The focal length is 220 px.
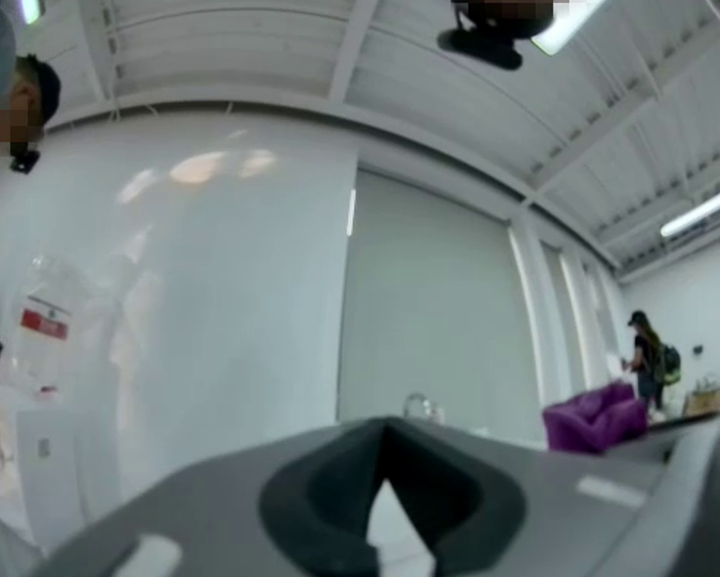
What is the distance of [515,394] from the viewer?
44.40 inches

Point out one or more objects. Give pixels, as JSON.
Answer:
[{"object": "cloth", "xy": [597, 418]}]

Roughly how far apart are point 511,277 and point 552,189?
103.6 centimetres

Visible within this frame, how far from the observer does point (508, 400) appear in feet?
3.597

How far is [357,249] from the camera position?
48.50 inches

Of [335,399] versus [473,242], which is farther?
[473,242]

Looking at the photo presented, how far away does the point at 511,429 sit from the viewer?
3.351 feet

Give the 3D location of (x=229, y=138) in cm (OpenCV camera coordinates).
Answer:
(-80.7, -92.0, 113.9)

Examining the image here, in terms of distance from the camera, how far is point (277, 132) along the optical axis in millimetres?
1250

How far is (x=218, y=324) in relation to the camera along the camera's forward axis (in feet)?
2.492

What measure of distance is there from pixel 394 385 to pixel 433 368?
0.808 feet

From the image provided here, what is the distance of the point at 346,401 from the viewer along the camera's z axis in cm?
89.9

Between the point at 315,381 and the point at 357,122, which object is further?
the point at 357,122

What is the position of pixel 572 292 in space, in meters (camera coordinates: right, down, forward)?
(2.326, -0.013, 1.798)

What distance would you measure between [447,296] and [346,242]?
0.688 metres

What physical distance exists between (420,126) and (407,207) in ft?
2.248

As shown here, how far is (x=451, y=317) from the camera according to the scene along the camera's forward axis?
4.005ft

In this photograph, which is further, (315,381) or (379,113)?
(379,113)
